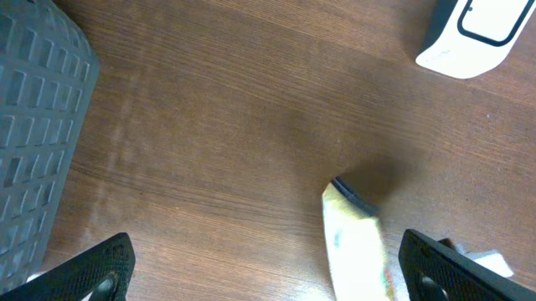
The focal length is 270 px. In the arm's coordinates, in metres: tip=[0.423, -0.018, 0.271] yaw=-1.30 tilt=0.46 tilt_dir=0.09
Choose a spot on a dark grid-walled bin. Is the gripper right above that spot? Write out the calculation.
Dark grid-walled bin: at (48, 63)
Where the gripper would land: (249, 173)
Error right in the image ≈ -0.182 m
Error up in the image ≈ 0.110 m
Image right, in the arm's axes = (cos(yaw), sin(yaw)) = (cos(-1.30), sin(-1.30)) = (0.267, -0.964)
Image up, in the arm's axes = (-sin(yaw), cos(yaw)) = (0.964, 0.267)
Move = error right × image right + error up × image up = -0.182 × (0.267, -0.964) + 0.110 × (0.964, 0.267) = (0.057, 0.205) m
New position = tip + move = (0.423, -0.018) + (0.057, 0.205) = (0.480, 0.187) m
Distance to move = √(0.057² + 0.205²) = 0.213 m
Lined up (within 0.02 m)? 0.213 ≥ 0.02, so no
